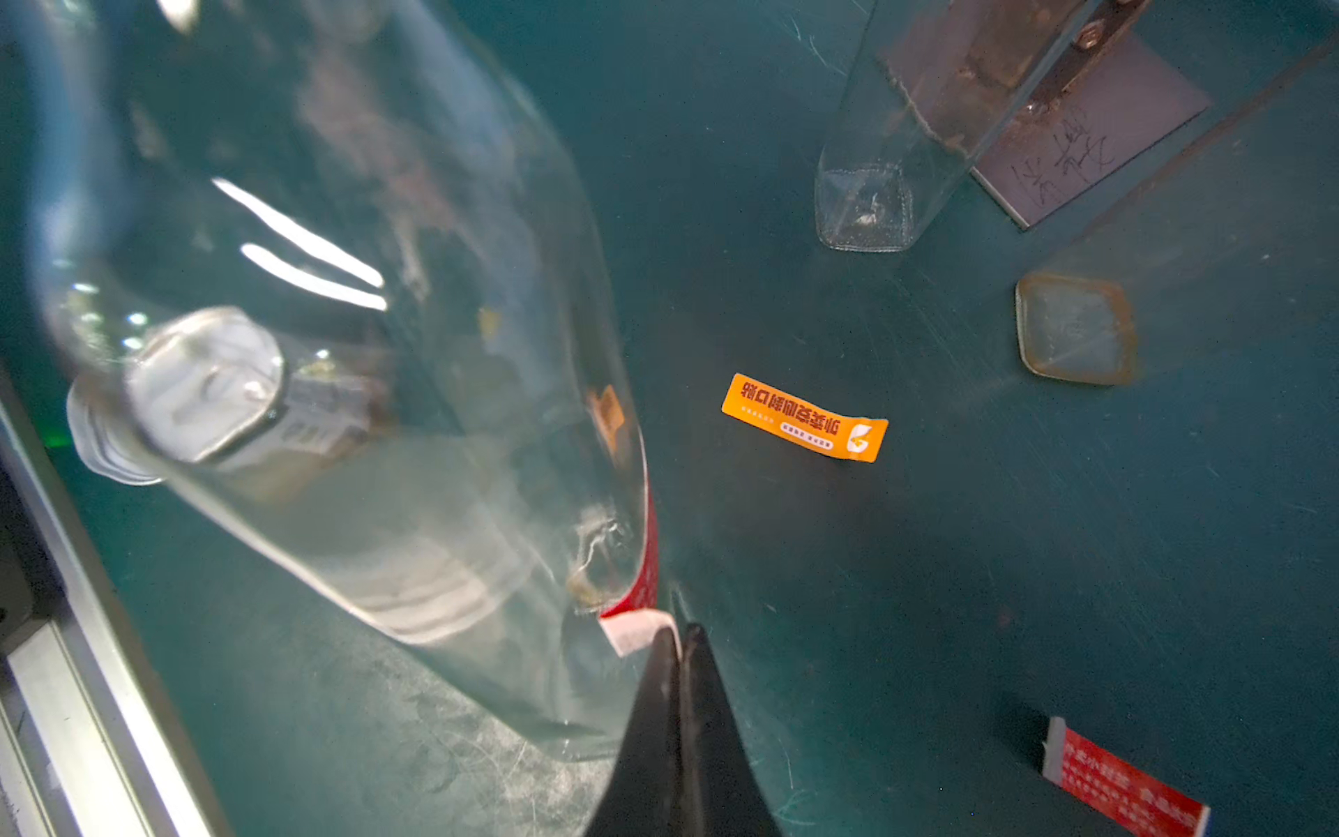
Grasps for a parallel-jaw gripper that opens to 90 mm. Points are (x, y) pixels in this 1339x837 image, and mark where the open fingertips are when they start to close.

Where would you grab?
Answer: [[840, 476], [867, 410]]

